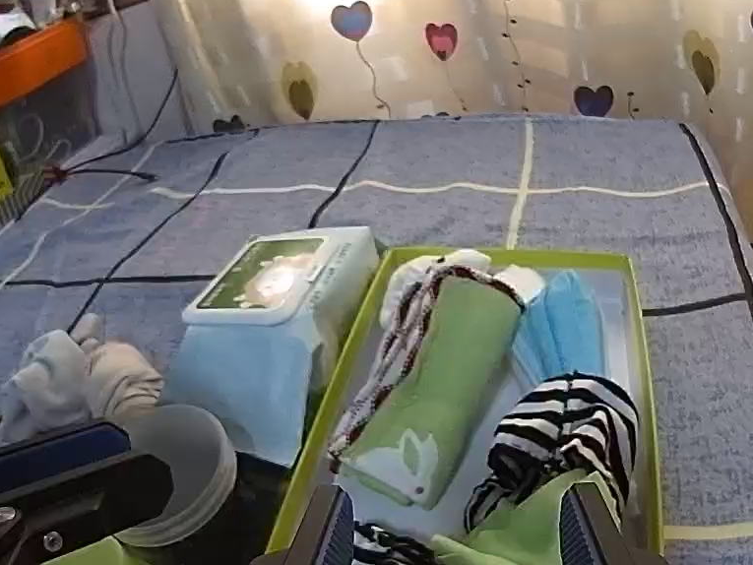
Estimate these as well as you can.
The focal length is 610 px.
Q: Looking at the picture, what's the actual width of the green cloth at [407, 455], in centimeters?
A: I'd say 3.9 centimeters.
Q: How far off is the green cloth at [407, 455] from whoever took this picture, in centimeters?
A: Looks like 26.2 centimeters.
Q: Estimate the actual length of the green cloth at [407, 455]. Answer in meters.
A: 0.109 meters end to end.
